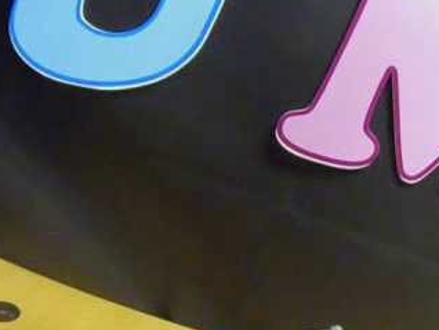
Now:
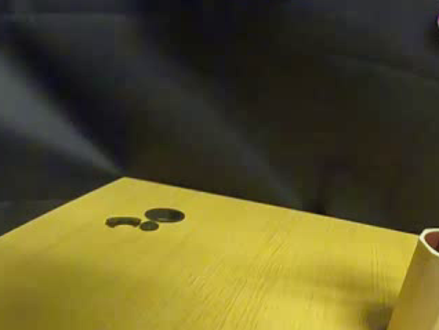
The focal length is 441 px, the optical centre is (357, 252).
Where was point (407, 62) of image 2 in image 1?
[241, 176]
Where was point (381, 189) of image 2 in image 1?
[223, 301]
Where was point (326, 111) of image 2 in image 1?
[157, 217]
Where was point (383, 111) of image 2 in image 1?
[214, 223]
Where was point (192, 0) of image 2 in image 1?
[38, 81]
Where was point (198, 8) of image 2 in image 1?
[43, 91]
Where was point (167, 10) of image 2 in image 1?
[16, 89]
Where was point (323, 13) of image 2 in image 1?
[154, 112]
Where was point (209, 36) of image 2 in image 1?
[48, 126]
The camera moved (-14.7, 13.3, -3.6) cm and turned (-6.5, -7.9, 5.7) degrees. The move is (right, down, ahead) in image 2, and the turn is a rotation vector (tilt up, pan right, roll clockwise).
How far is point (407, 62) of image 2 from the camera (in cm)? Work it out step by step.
In image 1: (241, 176)
Lens distortion: too large to triangulate
Depth by eye ≈ 53.5 cm
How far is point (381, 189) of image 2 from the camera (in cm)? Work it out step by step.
In image 1: (223, 301)
Lens distortion: too large to triangulate
Depth by eye ≈ 66.3 cm
